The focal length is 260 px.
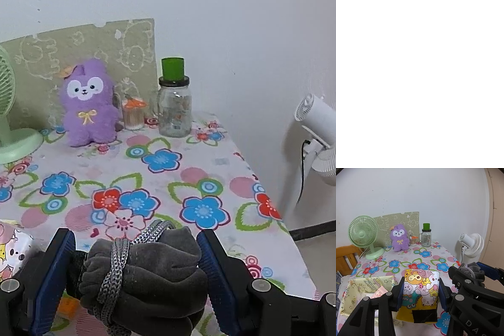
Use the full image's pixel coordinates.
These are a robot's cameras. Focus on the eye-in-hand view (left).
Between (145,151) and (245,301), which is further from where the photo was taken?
(145,151)

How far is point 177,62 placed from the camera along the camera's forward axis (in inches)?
21.88

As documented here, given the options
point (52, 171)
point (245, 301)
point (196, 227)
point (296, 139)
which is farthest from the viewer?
point (296, 139)

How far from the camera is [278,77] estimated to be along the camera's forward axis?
74.2cm

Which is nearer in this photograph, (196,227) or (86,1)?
(196,227)

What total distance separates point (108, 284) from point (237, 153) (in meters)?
0.523

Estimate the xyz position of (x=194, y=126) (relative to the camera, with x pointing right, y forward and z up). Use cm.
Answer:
(7.1, 69.8, 11.2)

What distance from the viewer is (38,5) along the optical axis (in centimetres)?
53.2

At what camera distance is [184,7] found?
601mm

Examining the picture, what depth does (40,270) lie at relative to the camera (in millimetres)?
79

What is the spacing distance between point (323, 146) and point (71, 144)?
72.4 cm

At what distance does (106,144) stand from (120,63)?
0.770ft

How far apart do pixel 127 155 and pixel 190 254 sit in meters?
0.486

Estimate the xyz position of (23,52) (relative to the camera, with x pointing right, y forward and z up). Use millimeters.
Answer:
(-393, 595, 327)

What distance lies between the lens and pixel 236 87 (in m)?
0.745

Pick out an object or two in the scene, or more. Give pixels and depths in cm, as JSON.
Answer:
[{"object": "floral tablecloth", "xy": [137, 174], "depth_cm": 51.8}]

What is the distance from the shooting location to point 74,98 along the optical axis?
0.594m

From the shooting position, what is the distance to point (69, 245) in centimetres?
10.6
